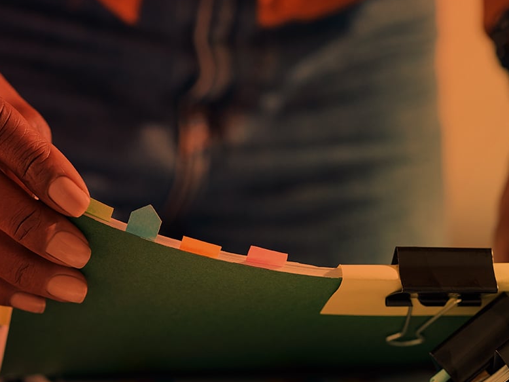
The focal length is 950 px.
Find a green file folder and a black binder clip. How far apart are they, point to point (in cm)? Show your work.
Green file folder: at (199, 320), depth ≈ 45.9 cm
Black binder clip: at (439, 282), depth ≈ 41.2 cm
Gap across the image ≈ 10.7 cm
Depth gap = 45.9 - 41.2 = 4.7 cm
Total distance = √(gap across the image² + depth gap²) = √(10.7² + 4.7²) = 11.7 cm
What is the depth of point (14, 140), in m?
0.399
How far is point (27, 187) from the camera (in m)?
0.406
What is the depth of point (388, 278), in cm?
41.4
